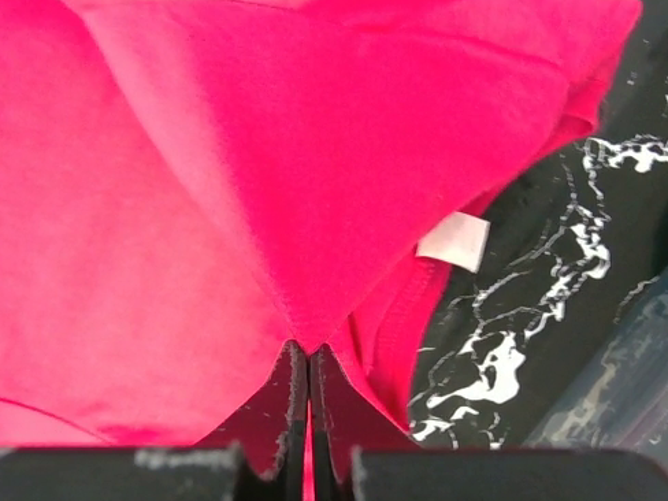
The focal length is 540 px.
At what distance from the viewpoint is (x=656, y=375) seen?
29.1 cm

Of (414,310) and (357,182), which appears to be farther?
(414,310)

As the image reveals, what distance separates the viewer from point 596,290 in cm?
28.3

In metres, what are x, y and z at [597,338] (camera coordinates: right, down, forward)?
(0.141, 0.047, 0.288)

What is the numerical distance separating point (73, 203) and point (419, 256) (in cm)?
16.9

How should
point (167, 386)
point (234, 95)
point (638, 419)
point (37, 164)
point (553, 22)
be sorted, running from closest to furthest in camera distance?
point (234, 95)
point (553, 22)
point (37, 164)
point (167, 386)
point (638, 419)

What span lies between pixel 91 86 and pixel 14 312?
0.12 metres

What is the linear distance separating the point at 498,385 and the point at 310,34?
0.653 ft

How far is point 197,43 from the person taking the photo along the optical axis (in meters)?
0.20

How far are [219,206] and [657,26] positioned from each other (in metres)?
0.23

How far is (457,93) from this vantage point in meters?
0.22

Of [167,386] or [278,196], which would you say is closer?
[278,196]

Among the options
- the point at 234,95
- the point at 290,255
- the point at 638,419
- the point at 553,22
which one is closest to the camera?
the point at 290,255

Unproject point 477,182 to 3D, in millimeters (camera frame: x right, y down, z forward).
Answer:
(57, -27, 220)

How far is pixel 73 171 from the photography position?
9.99 inches

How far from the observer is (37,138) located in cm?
25.0

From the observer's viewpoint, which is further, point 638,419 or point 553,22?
point 638,419

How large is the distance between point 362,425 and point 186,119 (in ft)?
0.44

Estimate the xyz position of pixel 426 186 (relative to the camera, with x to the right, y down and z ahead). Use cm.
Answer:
(3.5, -2.4, 20.6)

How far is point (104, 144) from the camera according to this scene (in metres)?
0.25

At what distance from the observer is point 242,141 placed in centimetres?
18.5

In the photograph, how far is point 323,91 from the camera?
0.678 ft

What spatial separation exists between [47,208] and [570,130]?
0.26 metres
